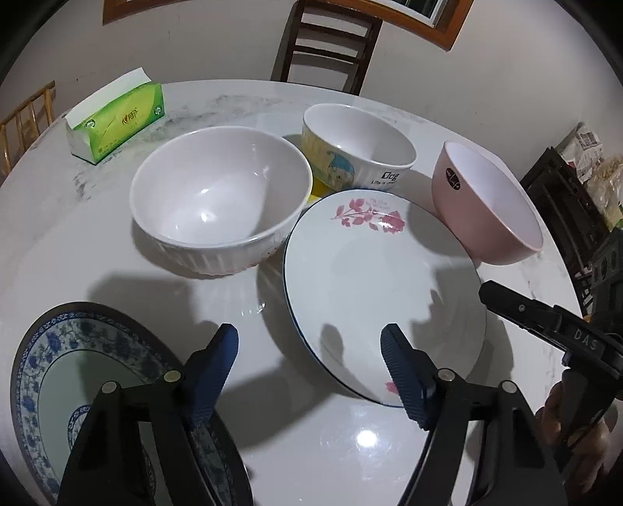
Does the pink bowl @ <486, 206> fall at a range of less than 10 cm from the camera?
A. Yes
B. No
B. No
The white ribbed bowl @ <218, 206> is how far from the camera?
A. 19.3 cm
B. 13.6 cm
A. 19.3 cm
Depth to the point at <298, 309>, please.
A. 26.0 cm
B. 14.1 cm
B. 14.1 cm
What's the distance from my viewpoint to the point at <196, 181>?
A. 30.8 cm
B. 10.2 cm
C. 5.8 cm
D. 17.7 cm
D. 17.7 cm
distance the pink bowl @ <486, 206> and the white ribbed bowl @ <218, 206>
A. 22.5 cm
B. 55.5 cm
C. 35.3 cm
A. 22.5 cm
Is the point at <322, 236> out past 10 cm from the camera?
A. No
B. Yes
B. Yes
